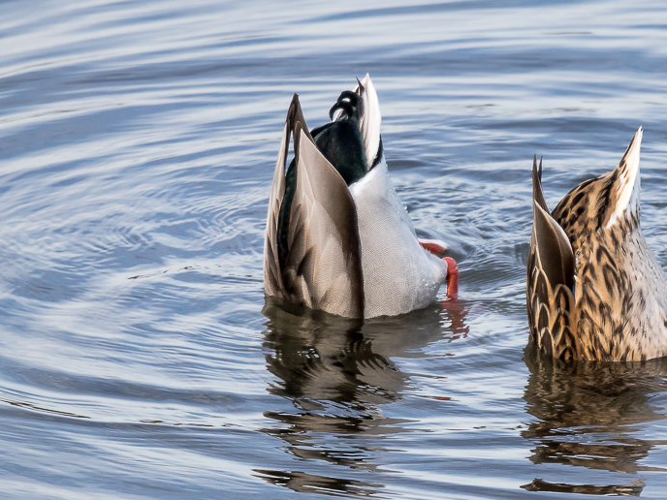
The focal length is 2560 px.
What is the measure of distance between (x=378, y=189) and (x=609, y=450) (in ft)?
9.49

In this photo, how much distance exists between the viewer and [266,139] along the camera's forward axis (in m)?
17.9

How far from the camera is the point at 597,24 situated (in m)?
21.0

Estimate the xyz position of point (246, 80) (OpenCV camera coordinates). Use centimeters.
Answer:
(-67, -131, 1990)

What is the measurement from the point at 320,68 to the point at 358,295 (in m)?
7.43

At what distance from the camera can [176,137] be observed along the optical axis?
1786 centimetres

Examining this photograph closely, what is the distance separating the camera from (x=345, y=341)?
1255 cm

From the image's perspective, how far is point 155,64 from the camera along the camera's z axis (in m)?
20.6

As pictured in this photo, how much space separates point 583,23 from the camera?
21.1 metres

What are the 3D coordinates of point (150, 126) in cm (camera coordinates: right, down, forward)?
(-130, -88, 1830)

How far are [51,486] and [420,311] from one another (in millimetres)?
4322

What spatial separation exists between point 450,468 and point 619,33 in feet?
37.8

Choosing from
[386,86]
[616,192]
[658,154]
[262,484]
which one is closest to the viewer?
[262,484]

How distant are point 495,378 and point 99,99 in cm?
843

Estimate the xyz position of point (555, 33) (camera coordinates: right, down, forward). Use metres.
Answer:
(1.81, -1.76, 20.77)

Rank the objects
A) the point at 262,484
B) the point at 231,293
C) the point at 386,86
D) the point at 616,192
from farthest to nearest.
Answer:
the point at 386,86 > the point at 231,293 > the point at 616,192 > the point at 262,484

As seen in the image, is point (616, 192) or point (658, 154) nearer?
point (616, 192)

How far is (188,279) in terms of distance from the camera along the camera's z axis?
13.8m

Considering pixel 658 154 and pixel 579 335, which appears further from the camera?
pixel 658 154

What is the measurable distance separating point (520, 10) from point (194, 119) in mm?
4398

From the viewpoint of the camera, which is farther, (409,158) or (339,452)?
(409,158)

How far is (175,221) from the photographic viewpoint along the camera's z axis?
50.2 ft

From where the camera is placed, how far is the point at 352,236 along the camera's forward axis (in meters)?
12.3
